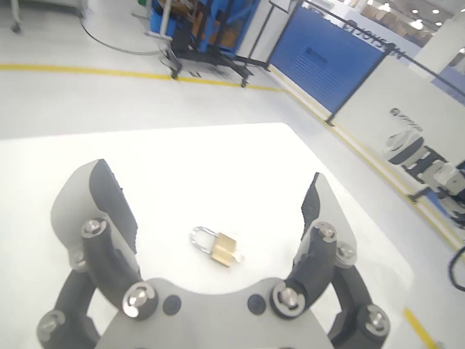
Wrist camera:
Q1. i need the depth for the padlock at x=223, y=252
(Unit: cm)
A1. 32.0 cm

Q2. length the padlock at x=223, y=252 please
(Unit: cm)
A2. 9.8 cm

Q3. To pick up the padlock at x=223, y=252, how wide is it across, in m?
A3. 0.041 m

